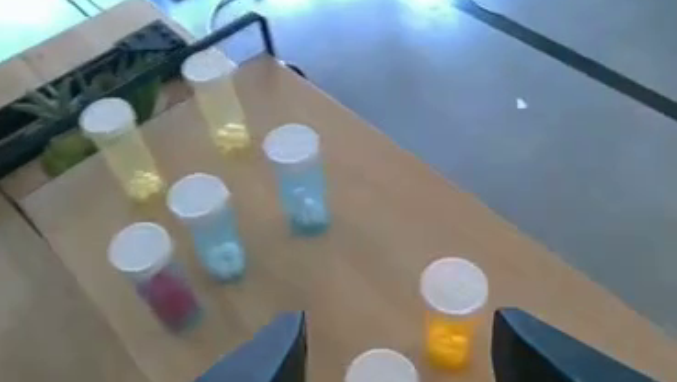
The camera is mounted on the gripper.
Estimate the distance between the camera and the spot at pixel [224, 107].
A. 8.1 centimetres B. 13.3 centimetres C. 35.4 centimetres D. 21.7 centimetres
C.

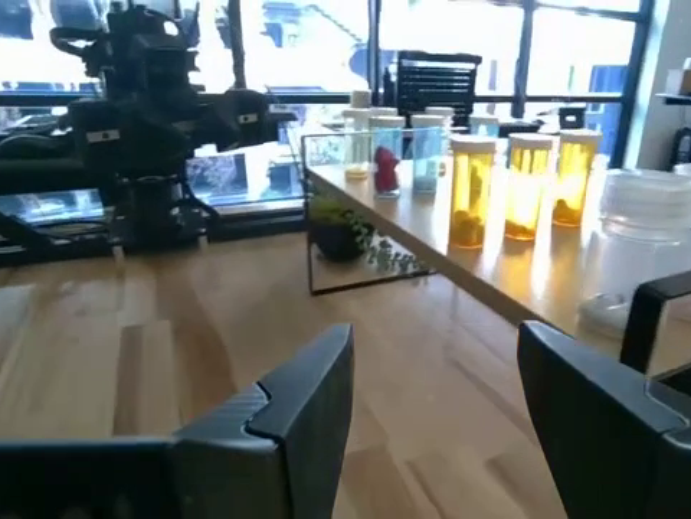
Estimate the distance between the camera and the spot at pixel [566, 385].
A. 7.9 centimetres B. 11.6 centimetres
A.

